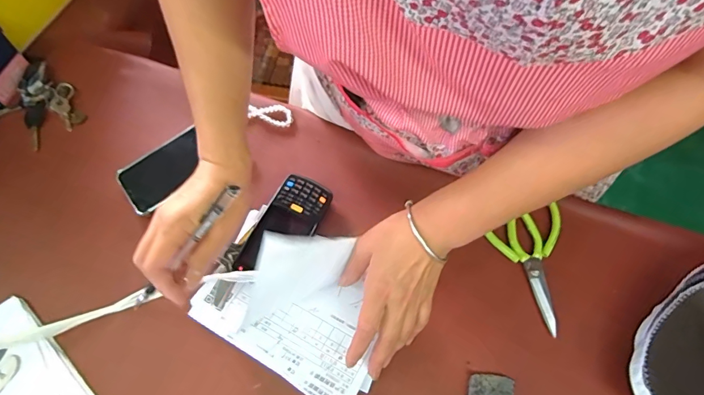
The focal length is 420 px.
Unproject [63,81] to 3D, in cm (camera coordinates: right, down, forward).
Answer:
(-41.7, -16.6, 60.2)

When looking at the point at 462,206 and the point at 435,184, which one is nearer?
the point at 462,206

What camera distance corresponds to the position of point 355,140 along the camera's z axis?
578mm

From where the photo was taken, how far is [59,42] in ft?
2.19

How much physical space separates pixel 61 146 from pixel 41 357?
28.4 cm

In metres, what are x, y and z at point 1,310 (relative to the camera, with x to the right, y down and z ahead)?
(-0.402, 0.130, 0.464)

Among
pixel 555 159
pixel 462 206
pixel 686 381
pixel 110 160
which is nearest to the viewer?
pixel 555 159

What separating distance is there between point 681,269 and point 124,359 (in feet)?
2.21

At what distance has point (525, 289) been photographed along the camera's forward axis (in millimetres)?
503

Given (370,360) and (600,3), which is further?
(370,360)

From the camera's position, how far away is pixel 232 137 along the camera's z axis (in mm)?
400

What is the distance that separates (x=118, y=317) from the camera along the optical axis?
477mm

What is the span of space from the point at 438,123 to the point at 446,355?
0.867 ft

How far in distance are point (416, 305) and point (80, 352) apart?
0.38 m

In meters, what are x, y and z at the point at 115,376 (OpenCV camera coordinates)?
(-0.264, 0.201, 0.452)

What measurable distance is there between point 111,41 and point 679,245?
0.92m

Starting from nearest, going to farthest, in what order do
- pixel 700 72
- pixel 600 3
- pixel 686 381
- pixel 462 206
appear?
1. pixel 600 3
2. pixel 700 72
3. pixel 462 206
4. pixel 686 381

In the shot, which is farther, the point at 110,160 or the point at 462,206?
the point at 110,160

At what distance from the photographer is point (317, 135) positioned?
0.59 m

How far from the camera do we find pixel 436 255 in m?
0.40

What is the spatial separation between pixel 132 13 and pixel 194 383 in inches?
25.13

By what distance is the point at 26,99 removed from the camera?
0.58 meters

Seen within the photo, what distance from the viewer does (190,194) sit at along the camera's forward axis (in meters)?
0.39
